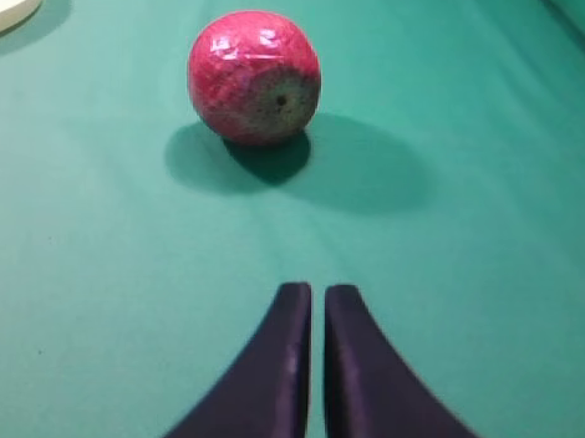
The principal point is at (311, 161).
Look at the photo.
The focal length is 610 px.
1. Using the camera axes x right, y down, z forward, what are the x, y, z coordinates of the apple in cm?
[-2.9, -4.4, 31.1]
